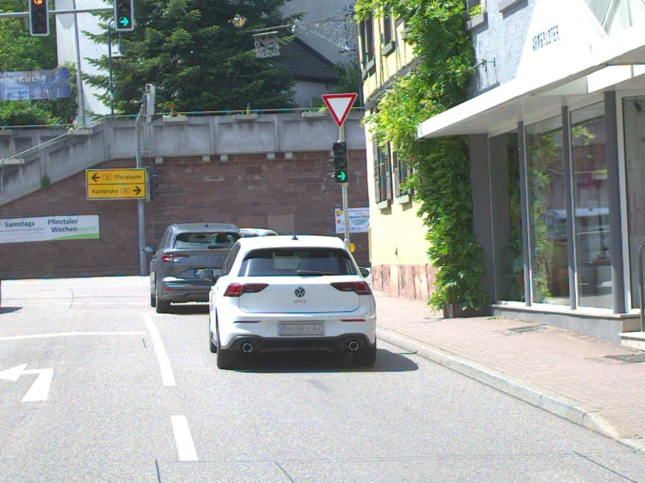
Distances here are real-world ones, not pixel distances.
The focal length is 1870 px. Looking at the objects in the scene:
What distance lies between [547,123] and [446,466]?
12384 mm

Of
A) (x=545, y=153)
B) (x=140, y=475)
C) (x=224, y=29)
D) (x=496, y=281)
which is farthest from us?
(x=224, y=29)

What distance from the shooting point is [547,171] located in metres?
24.2

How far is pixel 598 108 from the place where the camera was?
21.5m

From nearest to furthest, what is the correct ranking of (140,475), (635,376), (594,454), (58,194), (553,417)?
1. (140,475)
2. (594,454)
3. (553,417)
4. (635,376)
5. (58,194)

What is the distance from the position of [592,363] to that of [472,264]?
8.21m

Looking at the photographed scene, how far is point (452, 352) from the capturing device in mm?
21073

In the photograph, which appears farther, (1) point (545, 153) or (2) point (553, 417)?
(1) point (545, 153)

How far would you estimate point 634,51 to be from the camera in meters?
16.3

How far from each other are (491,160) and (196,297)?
833cm

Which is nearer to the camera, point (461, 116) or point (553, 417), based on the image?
point (553, 417)

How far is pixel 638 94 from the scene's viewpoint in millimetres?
20188

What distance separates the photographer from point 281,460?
1244 centimetres

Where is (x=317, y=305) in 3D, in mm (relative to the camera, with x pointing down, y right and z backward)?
(673, -52, -19667)

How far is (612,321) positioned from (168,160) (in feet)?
143

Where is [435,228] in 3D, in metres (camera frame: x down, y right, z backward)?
(-0.23, 1.98, -32.65)

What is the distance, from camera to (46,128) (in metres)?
66.1

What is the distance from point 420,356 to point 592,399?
683cm

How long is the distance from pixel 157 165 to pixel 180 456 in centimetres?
5086

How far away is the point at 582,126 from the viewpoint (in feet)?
72.2

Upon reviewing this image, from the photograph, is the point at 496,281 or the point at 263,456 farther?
the point at 496,281

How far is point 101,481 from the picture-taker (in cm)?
1145

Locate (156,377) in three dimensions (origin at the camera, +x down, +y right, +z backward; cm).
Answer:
(140, -171, -1926)
